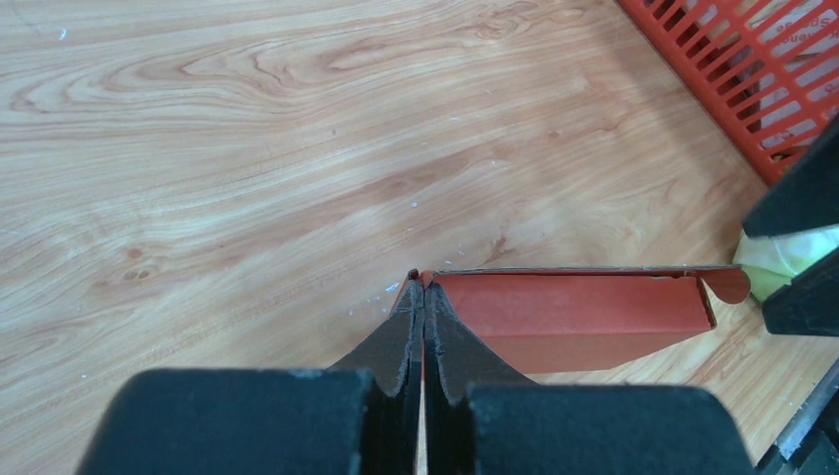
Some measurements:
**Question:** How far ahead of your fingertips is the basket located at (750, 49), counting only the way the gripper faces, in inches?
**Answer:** 10.3 inches

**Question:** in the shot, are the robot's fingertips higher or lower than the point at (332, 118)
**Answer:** lower

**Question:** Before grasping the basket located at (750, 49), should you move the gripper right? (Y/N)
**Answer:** Y

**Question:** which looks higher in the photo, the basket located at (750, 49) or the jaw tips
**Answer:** the basket located at (750, 49)

